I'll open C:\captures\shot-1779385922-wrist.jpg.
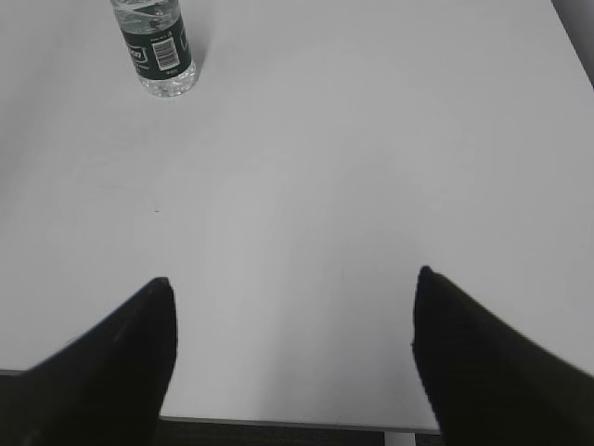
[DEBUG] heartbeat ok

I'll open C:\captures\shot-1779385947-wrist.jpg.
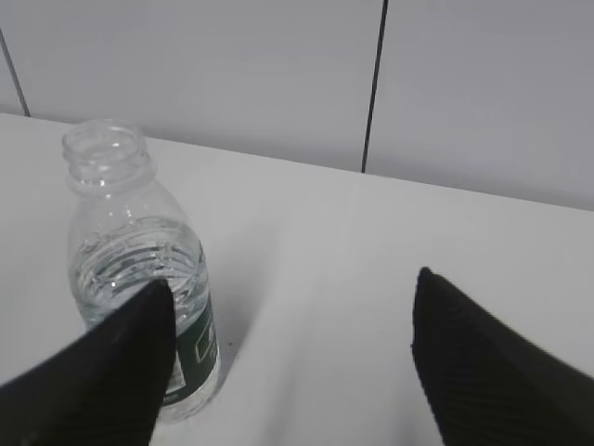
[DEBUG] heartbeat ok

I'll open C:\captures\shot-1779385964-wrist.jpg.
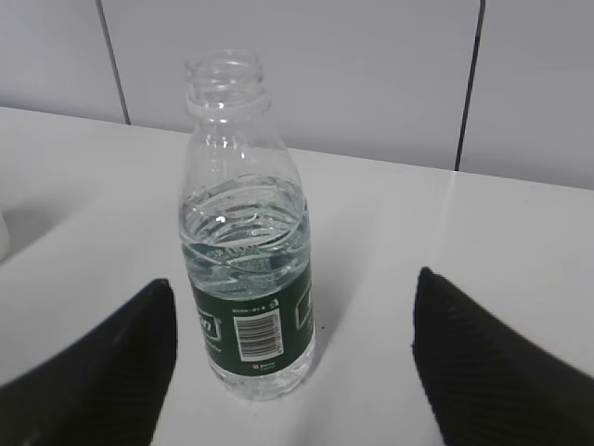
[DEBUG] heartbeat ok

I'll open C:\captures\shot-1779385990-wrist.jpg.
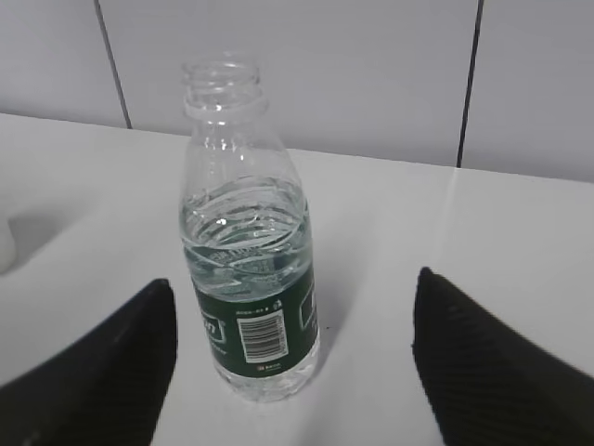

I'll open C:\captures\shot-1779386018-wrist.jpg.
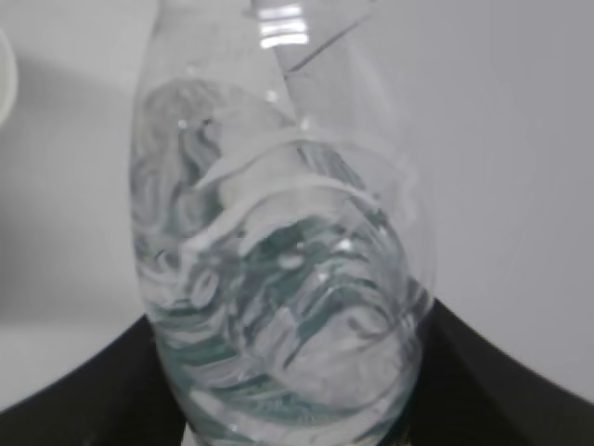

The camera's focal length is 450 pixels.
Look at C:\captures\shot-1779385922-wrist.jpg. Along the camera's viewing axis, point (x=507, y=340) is 9 cm out.
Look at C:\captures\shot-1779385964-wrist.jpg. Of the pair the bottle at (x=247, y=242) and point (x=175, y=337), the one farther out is the bottle at (x=247, y=242).
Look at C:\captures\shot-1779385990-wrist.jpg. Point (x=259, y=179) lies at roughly 20 cm from the camera.
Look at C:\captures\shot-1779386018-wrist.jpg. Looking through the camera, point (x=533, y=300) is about 32 cm away.
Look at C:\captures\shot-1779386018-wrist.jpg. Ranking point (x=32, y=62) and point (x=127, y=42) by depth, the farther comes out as point (x=127, y=42).
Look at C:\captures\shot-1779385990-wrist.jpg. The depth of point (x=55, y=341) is 30 cm.
